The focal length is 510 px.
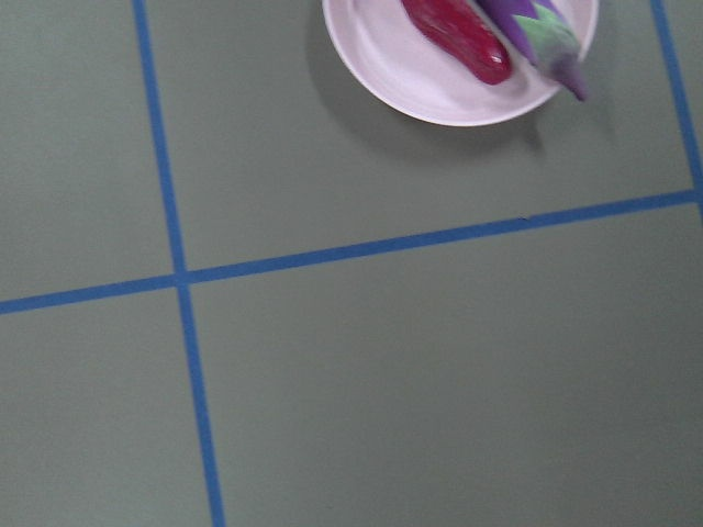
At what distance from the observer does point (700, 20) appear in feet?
1.288

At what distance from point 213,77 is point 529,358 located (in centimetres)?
32.9

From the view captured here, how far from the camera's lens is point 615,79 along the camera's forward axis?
39.3 centimetres

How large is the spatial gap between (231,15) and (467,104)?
0.661ft

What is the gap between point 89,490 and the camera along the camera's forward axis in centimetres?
39.2

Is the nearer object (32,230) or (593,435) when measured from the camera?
(593,435)

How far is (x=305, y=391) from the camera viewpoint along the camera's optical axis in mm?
389

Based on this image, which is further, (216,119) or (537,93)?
(216,119)

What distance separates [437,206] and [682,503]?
284 mm

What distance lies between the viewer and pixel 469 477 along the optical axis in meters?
0.380

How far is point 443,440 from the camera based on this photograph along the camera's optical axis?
383 millimetres

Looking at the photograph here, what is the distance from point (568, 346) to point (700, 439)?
0.117 m

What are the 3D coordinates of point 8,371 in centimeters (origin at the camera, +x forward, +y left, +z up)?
(40.0, 27.0, -8.3)

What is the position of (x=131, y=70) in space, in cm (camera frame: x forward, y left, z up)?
(40.9, 17.7, 15.7)

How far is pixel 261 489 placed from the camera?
38.6cm

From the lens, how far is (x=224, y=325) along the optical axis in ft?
1.295

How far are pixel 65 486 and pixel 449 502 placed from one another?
0.295 m

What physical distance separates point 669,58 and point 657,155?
0.077 m

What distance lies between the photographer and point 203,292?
0.397 meters

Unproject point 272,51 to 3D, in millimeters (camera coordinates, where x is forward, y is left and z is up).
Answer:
(405, 62, 171)
